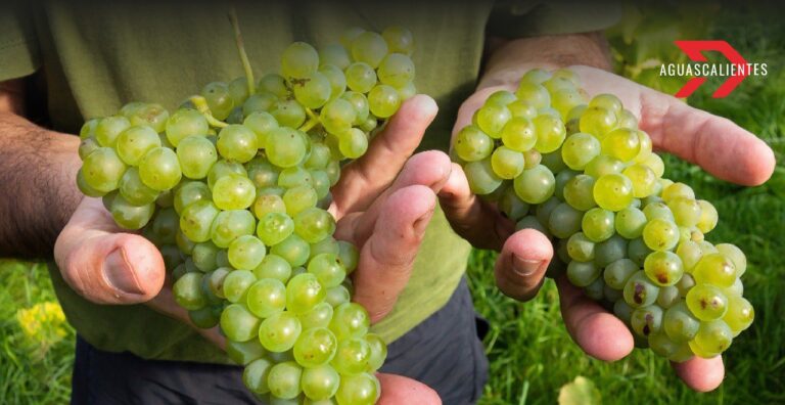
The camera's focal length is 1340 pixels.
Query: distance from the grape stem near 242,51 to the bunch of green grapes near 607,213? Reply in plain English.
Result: About 171 mm apart.
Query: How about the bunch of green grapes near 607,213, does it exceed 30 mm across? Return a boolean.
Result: True
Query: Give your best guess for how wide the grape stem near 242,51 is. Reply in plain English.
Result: I'd estimate 3 mm.
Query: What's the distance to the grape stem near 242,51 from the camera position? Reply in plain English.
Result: Around 569 mm.
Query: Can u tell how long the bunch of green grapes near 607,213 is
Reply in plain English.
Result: I'd put the bunch of green grapes near 607,213 at 150 mm.
